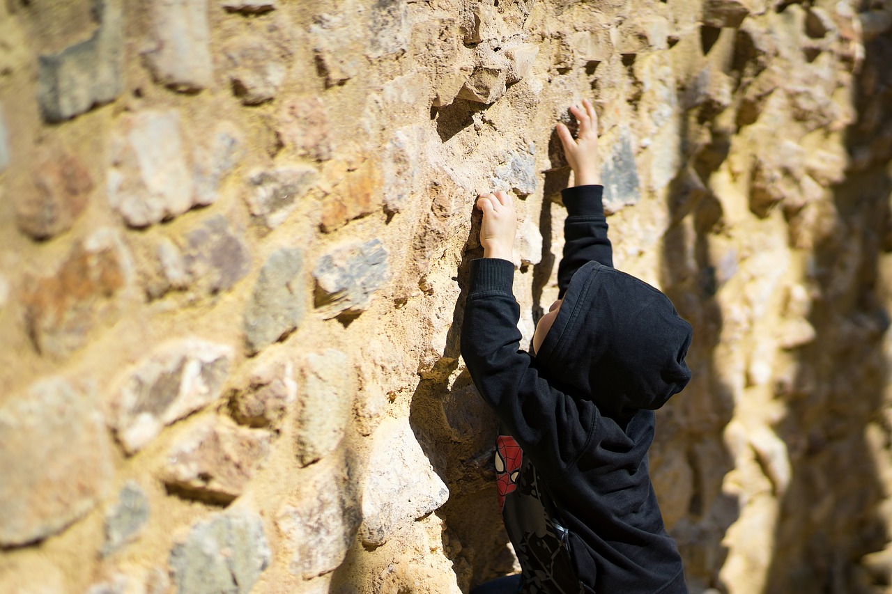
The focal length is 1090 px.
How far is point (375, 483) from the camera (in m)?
1.653
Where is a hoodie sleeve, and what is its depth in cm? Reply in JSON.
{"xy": [516, 375], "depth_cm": 170.5}
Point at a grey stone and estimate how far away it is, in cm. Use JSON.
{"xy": [397, 482], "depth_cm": 168.8}
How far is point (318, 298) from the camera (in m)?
1.535
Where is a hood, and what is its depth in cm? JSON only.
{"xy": [617, 342], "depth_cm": 170.7}
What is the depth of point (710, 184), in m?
2.333
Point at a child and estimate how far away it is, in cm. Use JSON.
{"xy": [575, 400], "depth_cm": 173.8}
